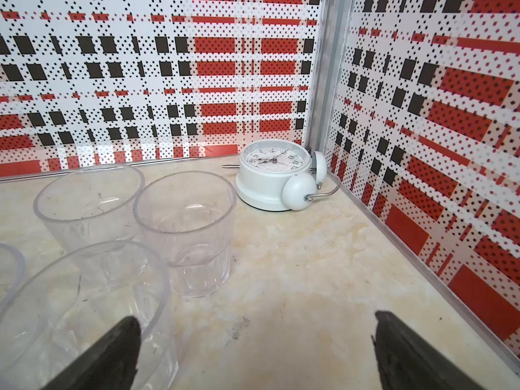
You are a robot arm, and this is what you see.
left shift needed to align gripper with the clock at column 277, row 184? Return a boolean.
false

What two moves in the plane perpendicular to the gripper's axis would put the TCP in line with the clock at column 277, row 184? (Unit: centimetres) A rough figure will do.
right: 3 cm and down: 4 cm

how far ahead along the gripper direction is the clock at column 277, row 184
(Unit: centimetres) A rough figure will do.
23 cm

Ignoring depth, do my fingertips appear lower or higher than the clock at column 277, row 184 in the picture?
lower

